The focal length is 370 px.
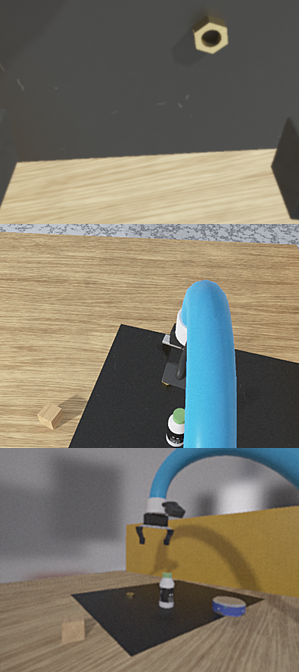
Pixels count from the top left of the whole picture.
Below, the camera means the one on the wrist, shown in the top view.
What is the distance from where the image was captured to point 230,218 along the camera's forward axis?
0.506 meters

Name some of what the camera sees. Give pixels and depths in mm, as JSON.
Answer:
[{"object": "nut", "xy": [214, 41], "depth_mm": 309}]

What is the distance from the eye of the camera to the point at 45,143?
401mm

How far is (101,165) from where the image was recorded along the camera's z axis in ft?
1.404

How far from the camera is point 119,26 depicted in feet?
0.999

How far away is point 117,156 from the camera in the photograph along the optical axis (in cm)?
41.7

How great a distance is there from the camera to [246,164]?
0.429m

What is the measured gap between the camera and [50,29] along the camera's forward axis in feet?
1.002

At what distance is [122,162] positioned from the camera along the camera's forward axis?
0.424 metres
